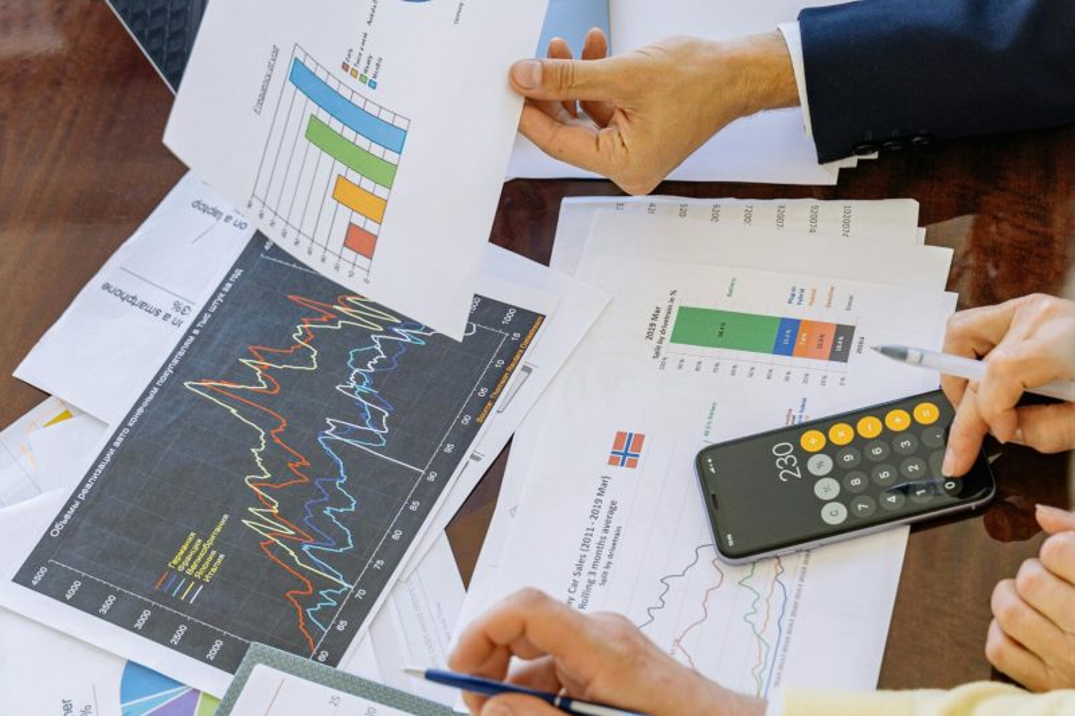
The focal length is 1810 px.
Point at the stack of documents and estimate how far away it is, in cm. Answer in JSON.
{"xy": [702, 400], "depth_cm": 95.1}
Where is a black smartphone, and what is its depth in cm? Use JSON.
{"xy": [836, 478], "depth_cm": 90.7}
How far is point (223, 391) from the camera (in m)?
0.990
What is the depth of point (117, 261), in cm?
104.7
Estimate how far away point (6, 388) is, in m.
1.010
